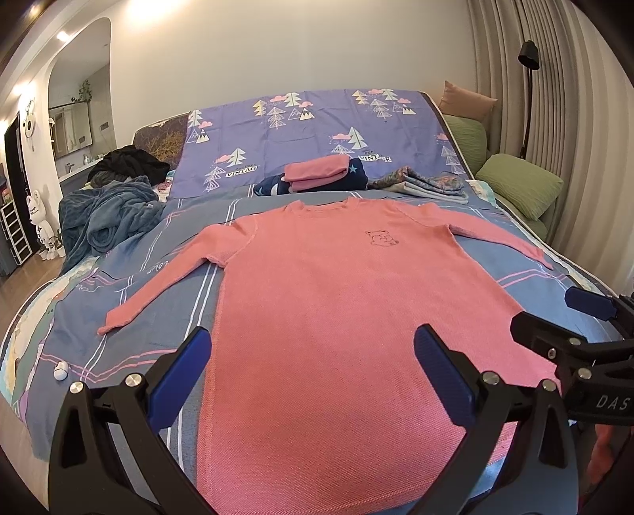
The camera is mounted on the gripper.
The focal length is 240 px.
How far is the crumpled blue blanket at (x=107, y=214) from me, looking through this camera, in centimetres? 65.3 centimetres, roughly.
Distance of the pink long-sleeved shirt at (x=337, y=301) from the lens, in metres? The camera is 0.273 metres from the pink long-sleeved shirt at (x=337, y=301).
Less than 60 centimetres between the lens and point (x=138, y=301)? Yes.
